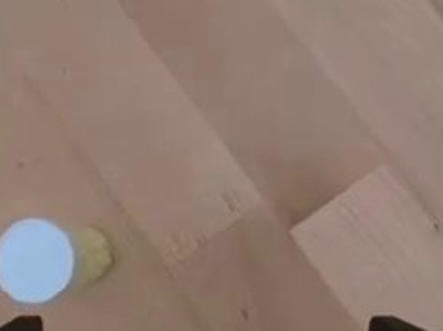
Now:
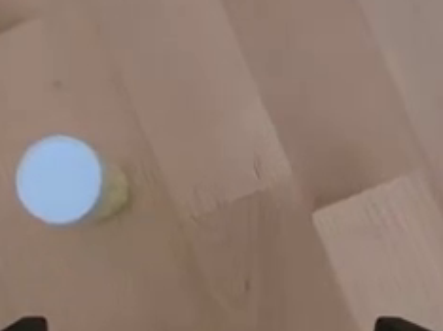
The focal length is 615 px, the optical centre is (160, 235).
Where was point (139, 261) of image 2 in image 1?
[136, 315]
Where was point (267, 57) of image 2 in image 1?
[212, 93]
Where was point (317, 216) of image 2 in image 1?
[295, 232]
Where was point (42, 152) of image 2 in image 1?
[11, 238]
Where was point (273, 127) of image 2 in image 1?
[233, 157]
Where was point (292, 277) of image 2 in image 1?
[286, 296]
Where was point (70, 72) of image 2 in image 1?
[32, 151]
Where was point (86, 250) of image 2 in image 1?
[84, 316]
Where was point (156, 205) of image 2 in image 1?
[140, 257]
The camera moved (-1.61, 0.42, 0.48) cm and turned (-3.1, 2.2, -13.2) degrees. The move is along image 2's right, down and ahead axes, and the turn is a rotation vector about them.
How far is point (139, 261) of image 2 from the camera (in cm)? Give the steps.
In image 1: (136, 315)
Lens distortion: small
Without the rotation = (136, 315) rotated by (3.1, -2.2, 13.2) degrees = (99, 272)
Disparity in x = 99 − 139 = -40 px
Pixels from centre = 99 − 160 = -61 px
Depth = (focal length × move right − pixels from centre × move ahead) / disparity = (615 × (-1.61) − (-61) × 0.48) / (-40) = (-990.15 − (-29.28)) / (-40) = -960.87 / (-40) = 24.0 cm
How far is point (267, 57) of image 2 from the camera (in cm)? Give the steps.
In image 1: (212, 93)
Lens distortion: small
Without the rotation = (212, 93) rotated by (3.1, -2.2, 13.2) degrees = (224, 72)
Disparity in x = 224 − 267 = -43 px
Pixels from centre = 224 − 160 = 64 px
Depth = (focal length × move right − pixels from centre × move ahead) / disparity = (615 × (-1.61) − 64 × 0.48) / (-43) = (-990.15 − 30.72) / (-43) = -1020.87 / (-43) = 23.7 cm
